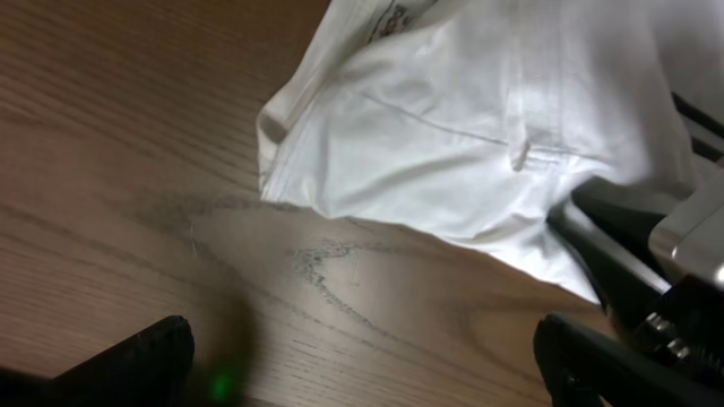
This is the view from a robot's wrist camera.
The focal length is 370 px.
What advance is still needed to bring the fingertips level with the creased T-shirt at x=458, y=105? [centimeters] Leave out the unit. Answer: 12.8
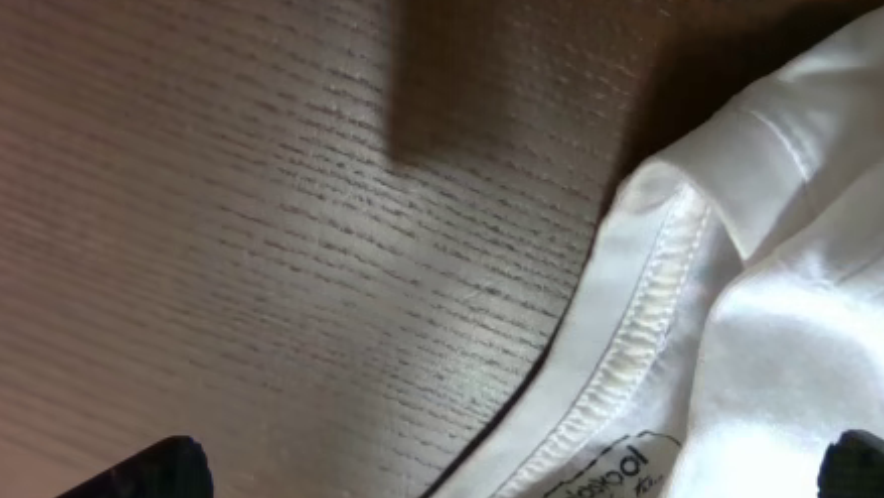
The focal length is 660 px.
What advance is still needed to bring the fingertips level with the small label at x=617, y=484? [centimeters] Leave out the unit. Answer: 5.5
